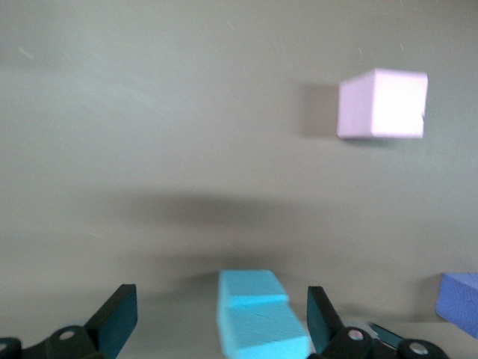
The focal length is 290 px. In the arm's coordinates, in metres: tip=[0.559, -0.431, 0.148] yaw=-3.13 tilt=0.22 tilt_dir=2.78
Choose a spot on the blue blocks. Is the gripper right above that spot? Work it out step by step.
Blue blocks: at (258, 313)
Where the gripper would land: (202, 216)
Offset right in the image: about 0.041 m
Offset up in the image: about -0.070 m
Image right, in the arm's axes = (cos(yaw), sin(yaw)) = (cos(-3.13), sin(-3.13)) = (-1.000, -0.012)
Image up, in the arm's axes = (-sin(yaw), cos(yaw)) = (0.012, -1.000)
Move = offset right * image right + offset up * image up = 0.041 * (-1.000, -0.012) + (-0.070) * (0.012, -1.000) = (-0.042, 0.070) m
Goal = tip + move = (0.559, -0.431) + (-0.042, 0.070) = (0.517, -0.361) m
Distance to move = sqrt((-0.042)^2 + 0.070^2) = 0.082 m
Lined up (within 0.02 m)? 0.082 >= 0.02, so no
